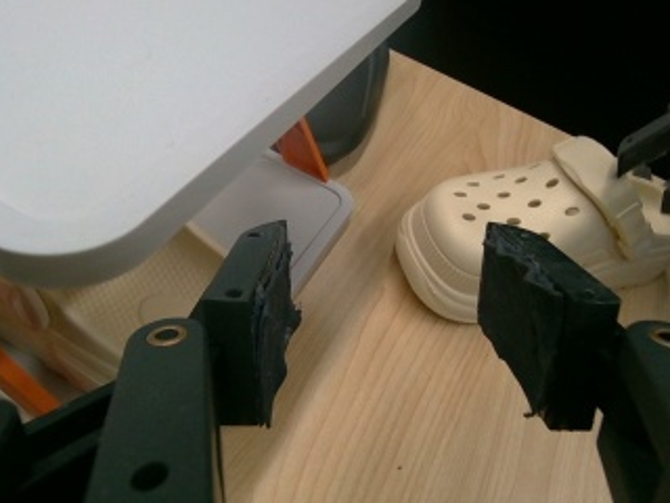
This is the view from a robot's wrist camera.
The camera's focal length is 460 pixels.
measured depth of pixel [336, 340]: 28.6 centimeters
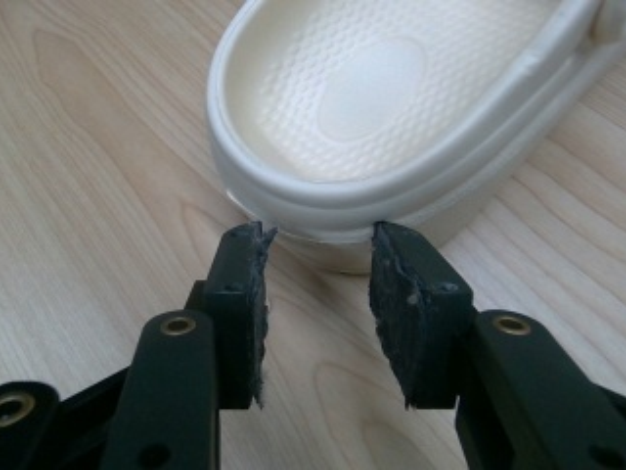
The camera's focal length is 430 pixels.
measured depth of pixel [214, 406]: 5.4 centimeters
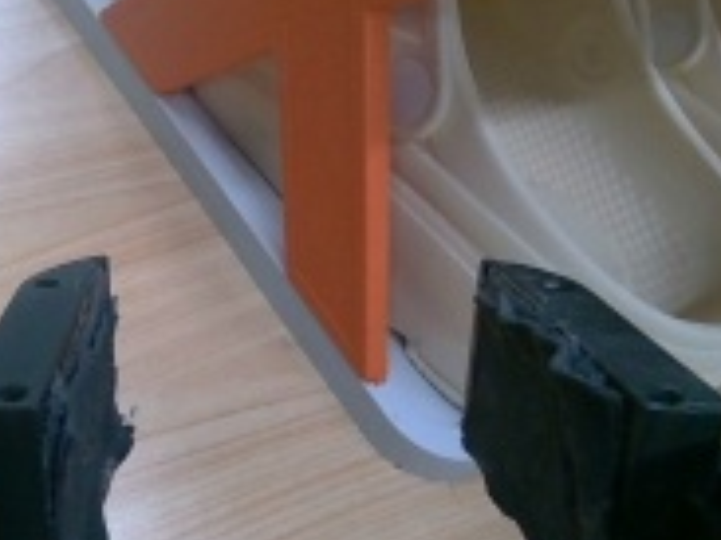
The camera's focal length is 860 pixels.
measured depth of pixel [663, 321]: 20.0 centimeters
